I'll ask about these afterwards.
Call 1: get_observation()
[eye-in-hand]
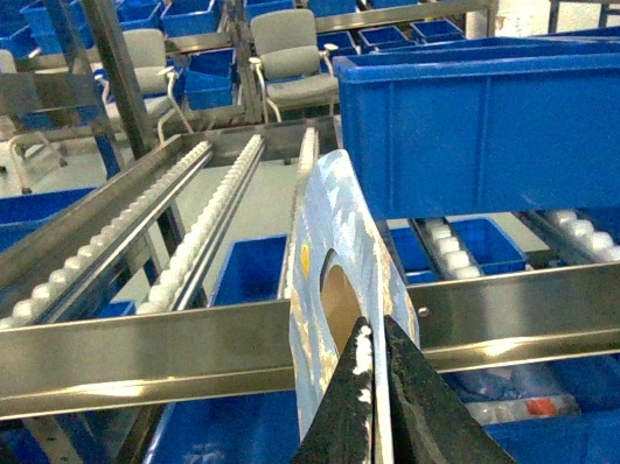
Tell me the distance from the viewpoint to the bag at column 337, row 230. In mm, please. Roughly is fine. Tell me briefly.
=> Looks like 131 mm.
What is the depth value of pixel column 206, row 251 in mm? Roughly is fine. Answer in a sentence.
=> That's 653 mm.
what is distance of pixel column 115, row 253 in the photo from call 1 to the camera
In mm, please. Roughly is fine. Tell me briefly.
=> Close to 705 mm.
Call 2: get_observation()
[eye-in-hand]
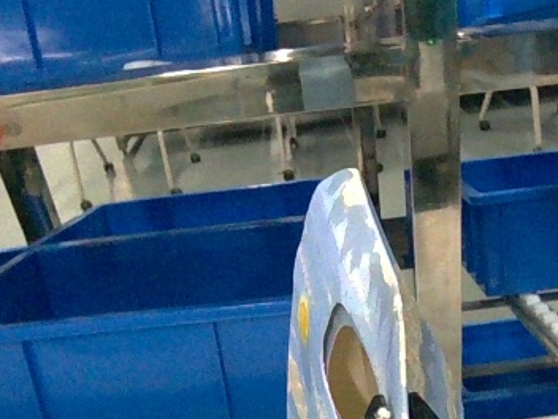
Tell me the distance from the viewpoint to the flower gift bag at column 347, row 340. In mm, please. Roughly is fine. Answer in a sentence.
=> It's about 135 mm away.
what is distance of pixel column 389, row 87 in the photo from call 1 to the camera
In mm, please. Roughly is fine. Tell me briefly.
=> Approximately 478 mm.
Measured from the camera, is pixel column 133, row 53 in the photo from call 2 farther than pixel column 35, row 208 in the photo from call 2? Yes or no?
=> no
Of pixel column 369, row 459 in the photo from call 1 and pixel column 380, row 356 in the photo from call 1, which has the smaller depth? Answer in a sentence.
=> Pixel column 369, row 459 in the photo from call 1 is nearer the lens.
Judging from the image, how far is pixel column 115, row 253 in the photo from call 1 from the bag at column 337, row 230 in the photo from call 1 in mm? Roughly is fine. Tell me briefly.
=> Around 646 mm, point to point.
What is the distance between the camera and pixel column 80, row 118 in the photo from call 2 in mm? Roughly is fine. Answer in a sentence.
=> It's roughly 480 mm from the lens.
